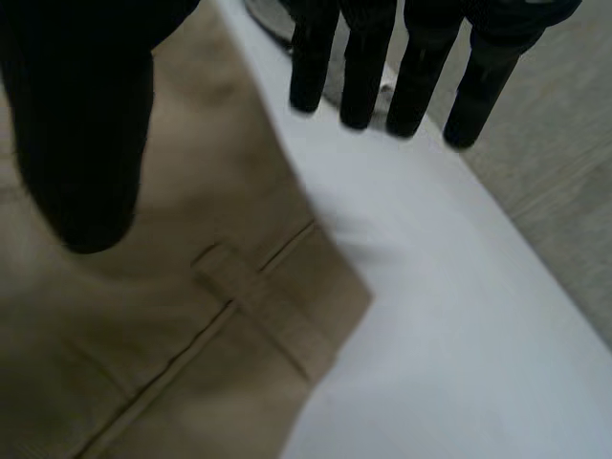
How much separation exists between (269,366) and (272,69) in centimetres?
25.8

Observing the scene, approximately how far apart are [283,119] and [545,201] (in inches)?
16.14

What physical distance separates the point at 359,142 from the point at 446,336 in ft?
0.587

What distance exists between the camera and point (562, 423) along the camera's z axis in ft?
0.786

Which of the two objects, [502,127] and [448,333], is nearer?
[448,333]

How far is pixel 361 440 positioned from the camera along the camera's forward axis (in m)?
0.138

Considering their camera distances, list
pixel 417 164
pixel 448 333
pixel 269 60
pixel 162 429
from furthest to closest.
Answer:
pixel 417 164 > pixel 269 60 > pixel 448 333 > pixel 162 429

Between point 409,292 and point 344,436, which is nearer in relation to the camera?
point 344,436

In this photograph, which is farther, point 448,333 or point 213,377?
point 448,333

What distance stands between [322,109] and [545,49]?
0.398 metres

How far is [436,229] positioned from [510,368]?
117 millimetres

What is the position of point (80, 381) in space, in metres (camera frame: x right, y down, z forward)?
(-0.059, 0.041, 0.099)

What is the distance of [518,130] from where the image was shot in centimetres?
53.1

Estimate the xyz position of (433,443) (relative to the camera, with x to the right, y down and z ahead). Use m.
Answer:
(0.056, 0.092, 0.158)

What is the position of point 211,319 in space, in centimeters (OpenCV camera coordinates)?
(-3.2, 3.3, 13.2)

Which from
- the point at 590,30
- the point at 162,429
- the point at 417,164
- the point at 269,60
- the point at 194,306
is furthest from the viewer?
the point at 590,30

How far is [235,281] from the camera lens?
149 millimetres

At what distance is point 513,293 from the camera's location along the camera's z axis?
337 millimetres

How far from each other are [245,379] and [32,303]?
0.221 ft

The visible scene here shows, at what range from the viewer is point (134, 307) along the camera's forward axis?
0.119m

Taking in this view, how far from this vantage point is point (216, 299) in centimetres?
13.8

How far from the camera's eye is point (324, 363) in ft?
0.492

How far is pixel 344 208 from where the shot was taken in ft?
0.780
